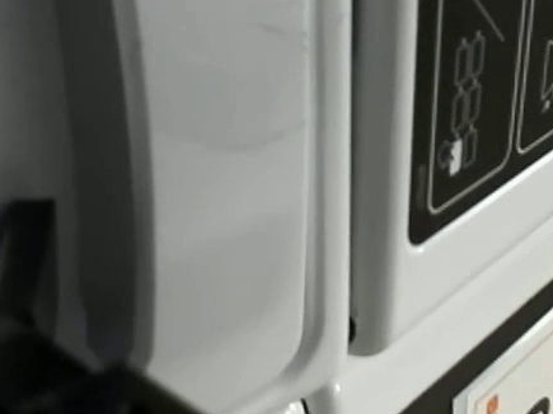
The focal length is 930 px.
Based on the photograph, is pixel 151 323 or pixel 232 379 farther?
pixel 232 379

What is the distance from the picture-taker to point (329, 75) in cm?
17.9

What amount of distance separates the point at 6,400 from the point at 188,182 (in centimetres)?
6.7

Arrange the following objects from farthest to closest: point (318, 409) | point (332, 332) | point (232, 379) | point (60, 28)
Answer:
point (318, 409) > point (332, 332) > point (232, 379) > point (60, 28)

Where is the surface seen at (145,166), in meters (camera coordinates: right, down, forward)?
(-0.021, -0.006, 0.151)

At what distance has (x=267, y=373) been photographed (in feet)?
0.64

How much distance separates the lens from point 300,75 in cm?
17.0

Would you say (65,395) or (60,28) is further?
(60,28)

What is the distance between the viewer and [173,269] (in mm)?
162

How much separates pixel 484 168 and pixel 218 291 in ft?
0.28

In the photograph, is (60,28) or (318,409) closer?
(60,28)

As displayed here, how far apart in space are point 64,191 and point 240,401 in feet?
0.21

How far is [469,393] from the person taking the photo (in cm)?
30.6

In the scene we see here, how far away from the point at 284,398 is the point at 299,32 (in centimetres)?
8.1

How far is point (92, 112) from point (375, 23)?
0.209ft

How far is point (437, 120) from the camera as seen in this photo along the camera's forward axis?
20.5 cm

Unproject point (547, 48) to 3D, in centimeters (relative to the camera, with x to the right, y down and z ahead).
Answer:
(6.4, -3.9, 23.5)

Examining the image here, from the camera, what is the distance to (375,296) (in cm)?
21.5

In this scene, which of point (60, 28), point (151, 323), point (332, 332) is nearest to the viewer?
point (60, 28)

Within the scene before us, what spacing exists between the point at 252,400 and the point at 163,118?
71mm

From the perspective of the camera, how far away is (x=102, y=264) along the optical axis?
0.16 m

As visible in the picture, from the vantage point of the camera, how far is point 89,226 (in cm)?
15.7

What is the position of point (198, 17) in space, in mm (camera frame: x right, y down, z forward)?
(-12, -30, 147)
